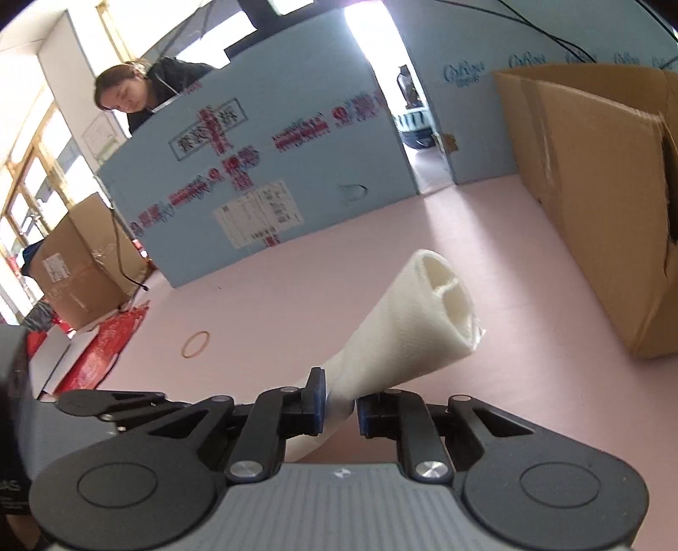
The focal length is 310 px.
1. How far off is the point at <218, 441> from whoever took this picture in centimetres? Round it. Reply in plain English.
7 cm or so.
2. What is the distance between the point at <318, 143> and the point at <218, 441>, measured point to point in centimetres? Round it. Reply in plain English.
Roughly 39 cm in a straight line.
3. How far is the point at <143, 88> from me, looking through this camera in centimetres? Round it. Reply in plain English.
72 cm, roughly.
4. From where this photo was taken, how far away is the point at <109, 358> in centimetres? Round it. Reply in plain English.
Maybe 44 cm.
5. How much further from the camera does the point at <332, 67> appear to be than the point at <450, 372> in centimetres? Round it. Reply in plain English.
Just about 11 cm.
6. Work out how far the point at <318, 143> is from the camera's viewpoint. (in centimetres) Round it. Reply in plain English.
It's 37 cm away.
